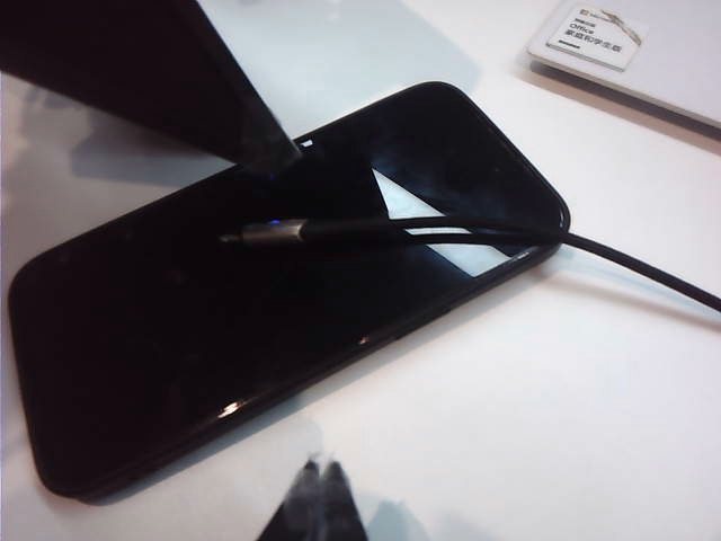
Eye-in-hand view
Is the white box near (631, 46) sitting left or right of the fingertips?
right
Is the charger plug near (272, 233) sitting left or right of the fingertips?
left
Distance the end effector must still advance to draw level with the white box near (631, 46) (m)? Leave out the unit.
0.15
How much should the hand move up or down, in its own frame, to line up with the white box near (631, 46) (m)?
0.05 up
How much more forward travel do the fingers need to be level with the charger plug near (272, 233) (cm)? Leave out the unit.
7
